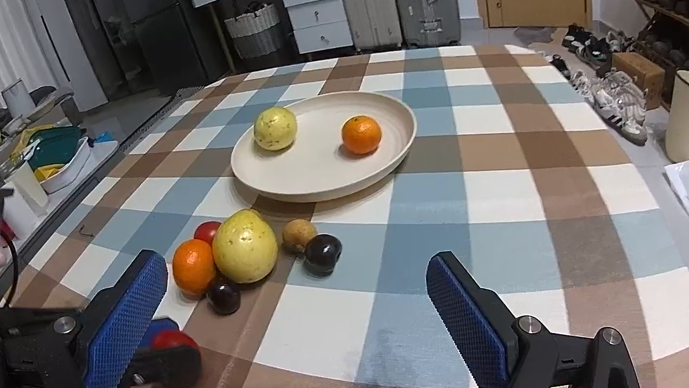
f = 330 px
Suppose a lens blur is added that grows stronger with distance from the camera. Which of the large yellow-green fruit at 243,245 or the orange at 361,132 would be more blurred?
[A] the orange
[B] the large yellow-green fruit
[A]
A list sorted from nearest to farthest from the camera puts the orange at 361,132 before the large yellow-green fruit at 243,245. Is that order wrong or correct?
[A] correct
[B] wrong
[B]
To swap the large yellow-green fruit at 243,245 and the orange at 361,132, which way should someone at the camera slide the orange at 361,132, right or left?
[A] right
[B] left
[B]
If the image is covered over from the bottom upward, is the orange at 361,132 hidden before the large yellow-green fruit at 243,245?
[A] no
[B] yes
[A]
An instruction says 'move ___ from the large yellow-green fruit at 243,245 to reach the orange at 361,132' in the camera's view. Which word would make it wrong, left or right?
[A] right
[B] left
[B]
